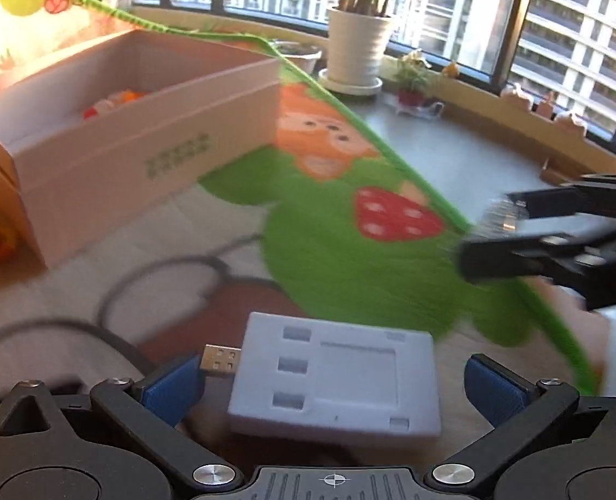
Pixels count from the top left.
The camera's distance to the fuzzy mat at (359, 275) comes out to 21cm.
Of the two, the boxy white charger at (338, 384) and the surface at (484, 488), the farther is the boxy white charger at (338, 384).
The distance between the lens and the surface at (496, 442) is 7cm.
